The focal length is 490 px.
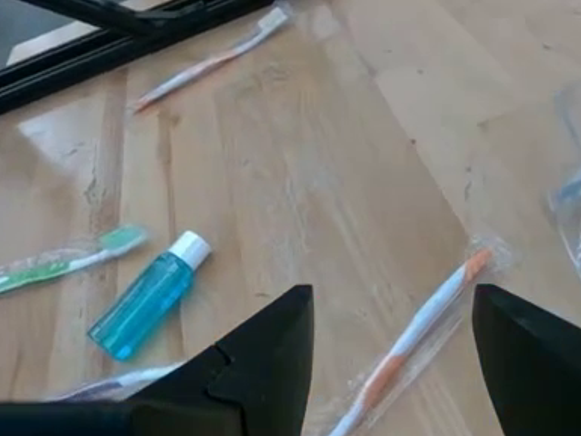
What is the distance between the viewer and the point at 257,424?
0.064m

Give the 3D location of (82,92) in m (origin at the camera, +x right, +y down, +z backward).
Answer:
(-0.228, -0.138, -0.569)

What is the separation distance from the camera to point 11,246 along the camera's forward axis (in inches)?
16.91

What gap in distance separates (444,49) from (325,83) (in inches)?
4.20

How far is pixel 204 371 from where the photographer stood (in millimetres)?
68

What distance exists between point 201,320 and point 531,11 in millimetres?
367

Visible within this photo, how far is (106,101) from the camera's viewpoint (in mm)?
538

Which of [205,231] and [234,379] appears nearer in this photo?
[234,379]

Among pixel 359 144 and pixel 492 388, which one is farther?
pixel 359 144

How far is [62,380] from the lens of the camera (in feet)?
1.053

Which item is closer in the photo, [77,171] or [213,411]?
[213,411]

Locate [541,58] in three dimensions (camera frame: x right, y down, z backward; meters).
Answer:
(0.194, -0.124, -0.359)

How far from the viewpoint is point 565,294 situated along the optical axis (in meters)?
0.241

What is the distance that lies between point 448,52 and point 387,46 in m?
0.060

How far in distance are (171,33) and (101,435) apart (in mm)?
589

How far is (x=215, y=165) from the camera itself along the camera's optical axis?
408 mm

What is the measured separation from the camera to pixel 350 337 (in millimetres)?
270

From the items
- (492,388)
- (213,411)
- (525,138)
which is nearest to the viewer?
(213,411)

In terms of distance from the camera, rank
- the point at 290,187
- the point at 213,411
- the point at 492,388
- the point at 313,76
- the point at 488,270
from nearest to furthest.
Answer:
1. the point at 213,411
2. the point at 492,388
3. the point at 488,270
4. the point at 290,187
5. the point at 313,76

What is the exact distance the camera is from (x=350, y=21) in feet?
1.587

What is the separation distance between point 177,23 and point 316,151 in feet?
0.946

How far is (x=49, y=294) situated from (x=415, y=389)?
0.275 meters

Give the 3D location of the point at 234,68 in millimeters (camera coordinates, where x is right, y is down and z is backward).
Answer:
(-54, -149, -498)
